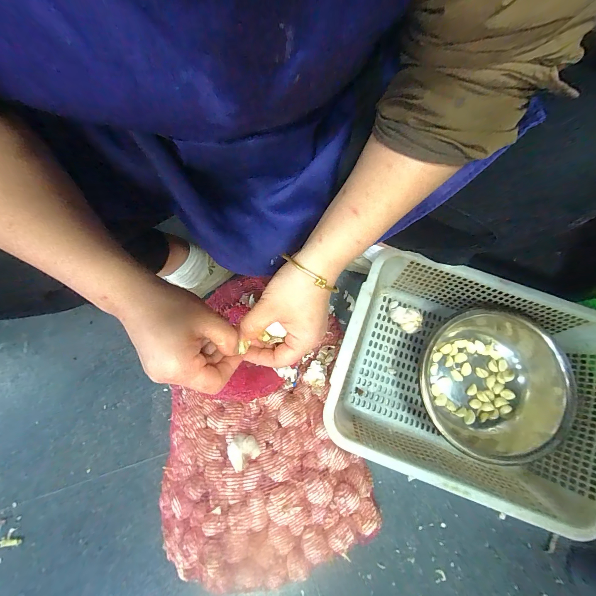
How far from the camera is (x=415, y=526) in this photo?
1.900ft

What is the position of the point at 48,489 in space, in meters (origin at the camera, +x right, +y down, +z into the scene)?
(-0.501, 0.385, 0.594)

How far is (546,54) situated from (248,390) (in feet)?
1.680

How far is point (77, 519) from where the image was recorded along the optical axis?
582 mm

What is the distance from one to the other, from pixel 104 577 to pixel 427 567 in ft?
2.021

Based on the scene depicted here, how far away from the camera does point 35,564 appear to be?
1.844ft

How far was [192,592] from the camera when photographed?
0.561 meters

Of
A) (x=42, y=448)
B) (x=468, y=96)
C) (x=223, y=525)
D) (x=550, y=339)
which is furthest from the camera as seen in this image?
(x=42, y=448)

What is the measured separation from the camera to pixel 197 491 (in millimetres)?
528

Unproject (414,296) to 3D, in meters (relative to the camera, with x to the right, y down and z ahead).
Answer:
(0.261, -0.002, 0.665)

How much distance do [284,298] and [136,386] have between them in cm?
53.9

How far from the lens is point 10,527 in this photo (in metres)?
0.579

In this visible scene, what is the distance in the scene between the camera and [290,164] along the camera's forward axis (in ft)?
1.216

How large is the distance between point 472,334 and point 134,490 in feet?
2.564

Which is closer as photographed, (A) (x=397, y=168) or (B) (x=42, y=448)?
(A) (x=397, y=168)

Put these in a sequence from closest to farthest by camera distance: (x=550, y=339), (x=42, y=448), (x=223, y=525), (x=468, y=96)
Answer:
(x=468, y=96) < (x=223, y=525) < (x=550, y=339) < (x=42, y=448)

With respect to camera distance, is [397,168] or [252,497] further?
[252,497]

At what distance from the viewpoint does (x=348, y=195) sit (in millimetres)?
271

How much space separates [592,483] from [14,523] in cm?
105.6

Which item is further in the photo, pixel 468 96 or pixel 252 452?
pixel 252 452

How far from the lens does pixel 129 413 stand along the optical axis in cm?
62.9

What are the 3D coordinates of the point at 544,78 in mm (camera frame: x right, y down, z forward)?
(170, -151, 203)
